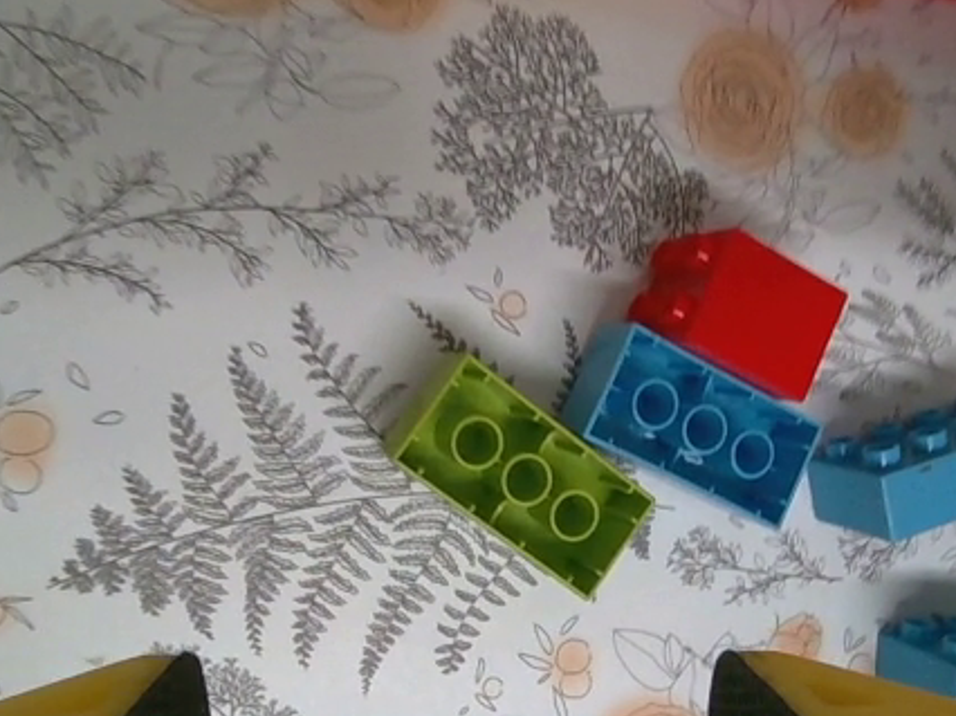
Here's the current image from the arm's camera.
Prompt: If I push the red brick seen at 748,310 from its right side, will it move away from the centre or toward the centre of the photo?
Options: away from the centre | toward the centre
Response: toward the centre

Prompt: If every pixel's x were replaced by width minus x, which side would the red brick seen at 748,310 land on, left or right?
Options: right | left
Response: left

Prompt: Would 'it's to the left of the short lime-green brick seen at 519,474' be a correct hint for locating the short blue brick seen at 699,423 in this photo?
Options: yes | no
Response: no

Prompt: Is it untrue that the short lime-green brick seen at 519,474 is not right of the short blue brick seen at 699,423?
Options: yes | no
Response: no

